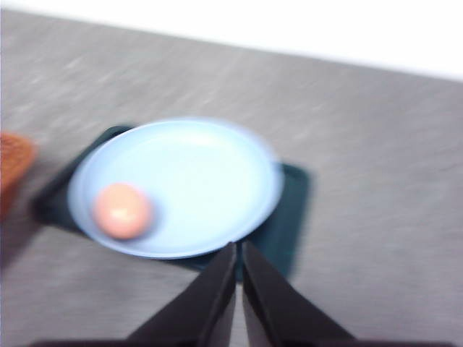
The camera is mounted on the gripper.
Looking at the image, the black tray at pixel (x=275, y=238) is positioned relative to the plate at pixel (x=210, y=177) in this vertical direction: down.
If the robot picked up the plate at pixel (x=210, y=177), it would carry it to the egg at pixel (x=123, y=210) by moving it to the left in the frame.
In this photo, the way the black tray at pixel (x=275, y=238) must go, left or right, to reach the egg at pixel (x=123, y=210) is left.
